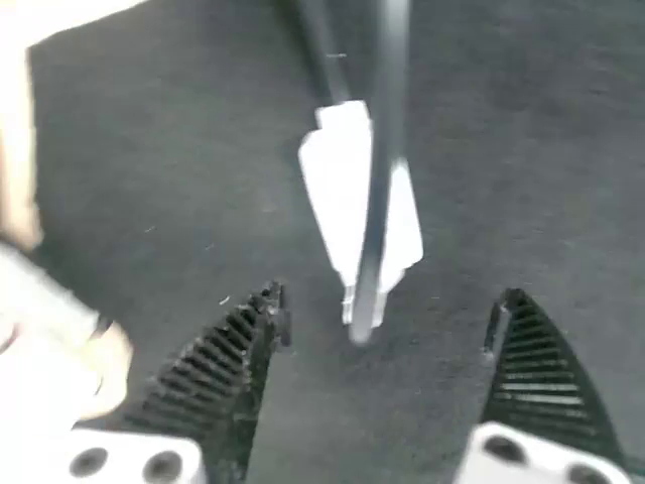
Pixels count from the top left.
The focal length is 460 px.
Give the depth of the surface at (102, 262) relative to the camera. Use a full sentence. From where the picture was taken, the surface at (102, 262) is about 19.3 cm away.
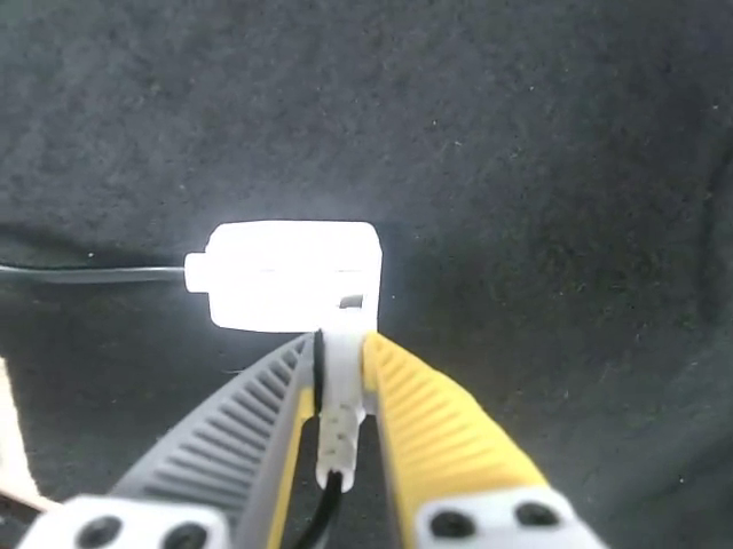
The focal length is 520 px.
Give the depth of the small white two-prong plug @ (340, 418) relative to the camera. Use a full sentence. From where the picture was taken, the small white two-prong plug @ (340, 418) is about 12.8 cm away.
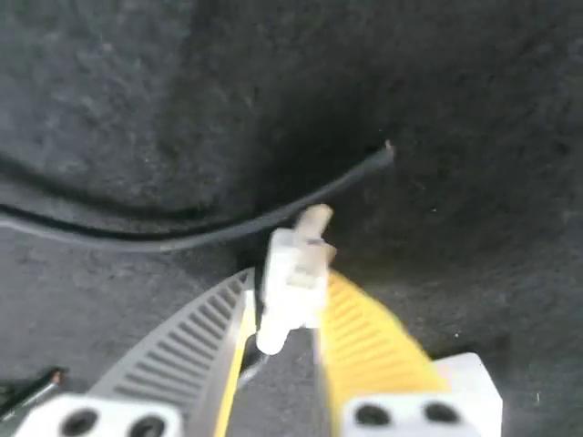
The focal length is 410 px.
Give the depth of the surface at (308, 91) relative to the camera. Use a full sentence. From where the picture was taken, the surface at (308, 91) is about 8.9 cm away.
